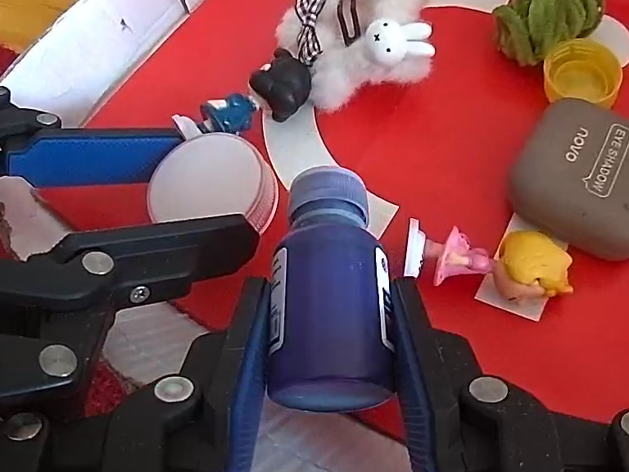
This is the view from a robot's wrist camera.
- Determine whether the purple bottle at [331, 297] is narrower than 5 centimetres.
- Yes
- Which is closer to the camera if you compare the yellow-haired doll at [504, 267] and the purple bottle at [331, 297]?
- The purple bottle
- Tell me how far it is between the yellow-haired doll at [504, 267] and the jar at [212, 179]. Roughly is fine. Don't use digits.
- Nine centimetres
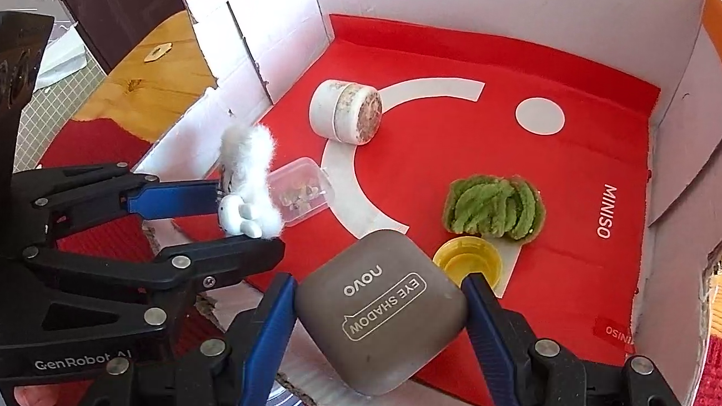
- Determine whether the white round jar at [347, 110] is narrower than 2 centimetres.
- No
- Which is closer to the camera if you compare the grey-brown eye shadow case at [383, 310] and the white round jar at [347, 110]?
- The grey-brown eye shadow case
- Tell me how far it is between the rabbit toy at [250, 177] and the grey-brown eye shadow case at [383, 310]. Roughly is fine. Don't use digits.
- Seven centimetres
